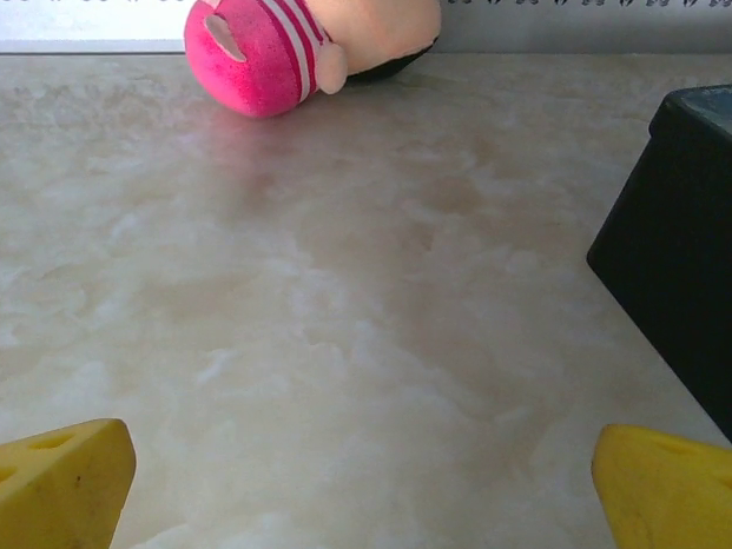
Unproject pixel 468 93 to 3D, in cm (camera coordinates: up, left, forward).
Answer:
(13.8, -7.8, 35.6)

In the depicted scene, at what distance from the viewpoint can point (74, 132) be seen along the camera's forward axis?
298 mm

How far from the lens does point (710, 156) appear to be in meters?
0.16

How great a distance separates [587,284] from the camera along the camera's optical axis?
22.4 centimetres

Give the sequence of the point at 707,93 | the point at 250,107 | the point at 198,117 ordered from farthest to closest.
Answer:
the point at 198,117 → the point at 250,107 → the point at 707,93

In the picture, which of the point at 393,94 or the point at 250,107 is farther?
the point at 393,94

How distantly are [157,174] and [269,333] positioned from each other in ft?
0.46

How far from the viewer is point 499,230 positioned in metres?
0.25

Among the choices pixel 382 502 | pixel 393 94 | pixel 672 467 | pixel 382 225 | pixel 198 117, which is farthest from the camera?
pixel 393 94

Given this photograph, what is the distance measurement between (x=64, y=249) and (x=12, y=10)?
10.87 inches

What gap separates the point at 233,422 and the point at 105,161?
19.7 centimetres

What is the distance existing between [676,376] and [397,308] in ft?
0.39

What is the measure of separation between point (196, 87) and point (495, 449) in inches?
12.68

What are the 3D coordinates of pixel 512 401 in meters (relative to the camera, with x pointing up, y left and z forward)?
(-0.049, -0.057, 0.180)

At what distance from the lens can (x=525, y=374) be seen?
189 millimetres

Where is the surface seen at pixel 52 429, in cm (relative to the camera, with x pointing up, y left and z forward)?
(-5.6, 11.3, 16.4)

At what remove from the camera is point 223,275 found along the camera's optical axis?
218 millimetres

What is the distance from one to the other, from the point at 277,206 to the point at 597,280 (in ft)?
0.55

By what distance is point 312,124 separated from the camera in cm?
31.6

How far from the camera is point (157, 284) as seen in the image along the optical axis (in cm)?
21.3

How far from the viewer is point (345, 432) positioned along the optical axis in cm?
16.8

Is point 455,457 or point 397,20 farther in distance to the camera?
point 397,20
